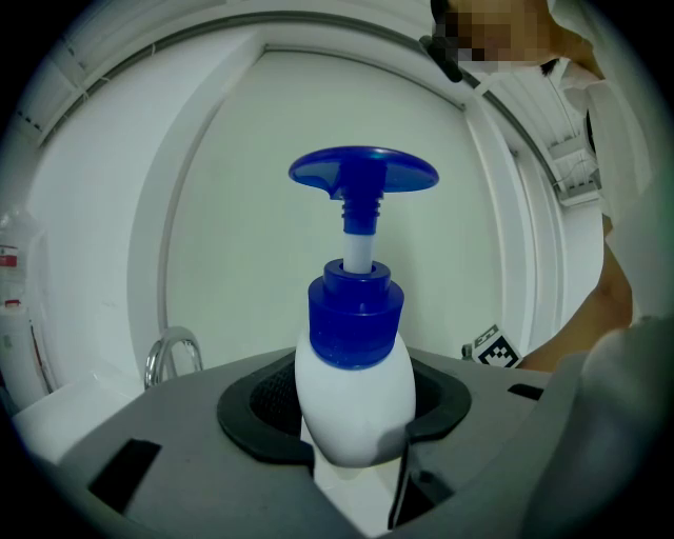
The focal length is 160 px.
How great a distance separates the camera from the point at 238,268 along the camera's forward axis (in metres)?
0.410

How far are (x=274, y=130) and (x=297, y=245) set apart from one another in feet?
1.510

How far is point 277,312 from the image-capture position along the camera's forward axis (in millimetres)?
430

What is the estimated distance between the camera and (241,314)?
1.330ft

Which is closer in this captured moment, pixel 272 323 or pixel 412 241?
pixel 272 323

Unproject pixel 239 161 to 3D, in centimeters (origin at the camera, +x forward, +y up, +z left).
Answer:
(42.0, 35.6, 33.3)

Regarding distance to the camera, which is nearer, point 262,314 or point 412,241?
point 262,314

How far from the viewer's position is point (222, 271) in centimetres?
39.8

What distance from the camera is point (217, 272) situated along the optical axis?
0.394 m

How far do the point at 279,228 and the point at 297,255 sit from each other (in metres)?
0.095

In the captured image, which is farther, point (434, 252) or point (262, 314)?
point (434, 252)

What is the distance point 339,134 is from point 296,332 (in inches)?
28.52

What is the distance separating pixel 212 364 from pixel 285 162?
692 mm

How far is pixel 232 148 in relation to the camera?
1.358 feet

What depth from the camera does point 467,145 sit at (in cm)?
72.5

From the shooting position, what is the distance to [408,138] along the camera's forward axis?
59.1 cm

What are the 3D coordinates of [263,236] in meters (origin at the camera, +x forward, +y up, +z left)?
(0.433, 0.092, 0.220)

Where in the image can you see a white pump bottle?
[353, 384]
